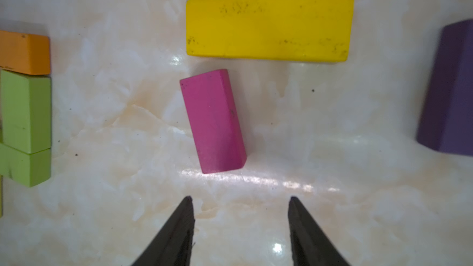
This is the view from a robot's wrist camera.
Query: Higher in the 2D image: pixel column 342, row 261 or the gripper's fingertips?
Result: the gripper's fingertips
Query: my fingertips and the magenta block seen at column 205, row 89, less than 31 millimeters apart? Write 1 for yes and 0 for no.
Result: 0
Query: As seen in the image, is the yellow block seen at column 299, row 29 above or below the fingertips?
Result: above
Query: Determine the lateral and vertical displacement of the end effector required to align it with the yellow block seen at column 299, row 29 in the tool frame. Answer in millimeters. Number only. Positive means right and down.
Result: [29, -79]
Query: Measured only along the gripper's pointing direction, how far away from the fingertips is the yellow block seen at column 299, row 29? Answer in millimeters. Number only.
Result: 43
